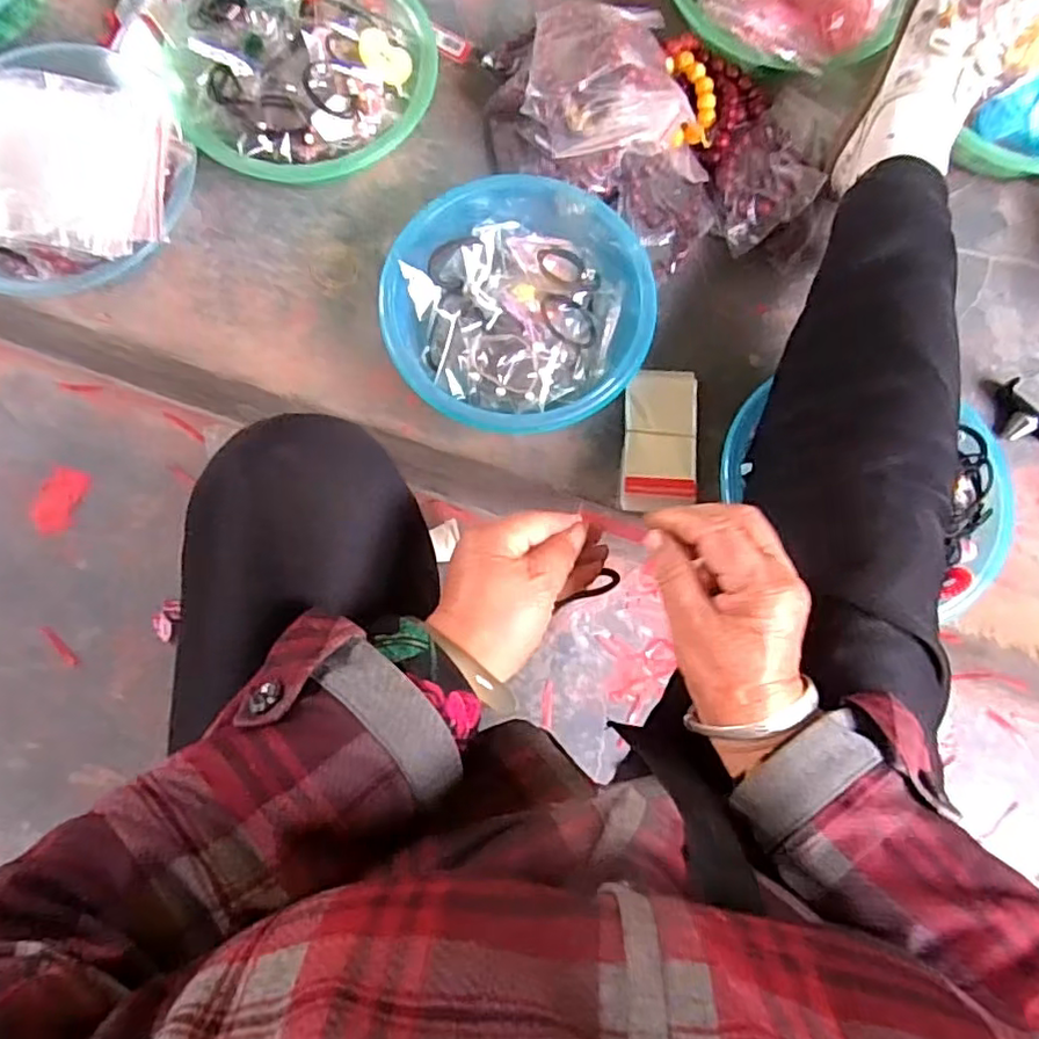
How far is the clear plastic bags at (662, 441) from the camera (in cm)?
62.7
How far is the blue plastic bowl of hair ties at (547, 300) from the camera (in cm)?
61.5
